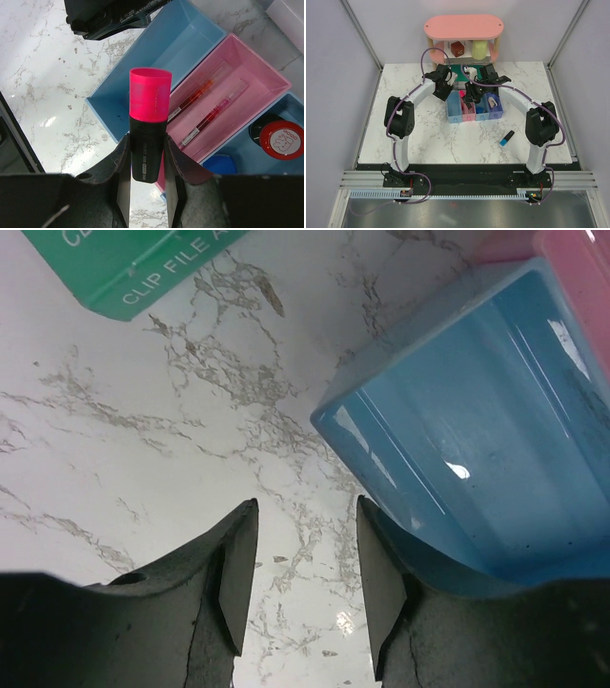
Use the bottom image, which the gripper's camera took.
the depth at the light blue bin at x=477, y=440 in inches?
7.3
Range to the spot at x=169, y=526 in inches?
9.3
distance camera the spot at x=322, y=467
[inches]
8.1
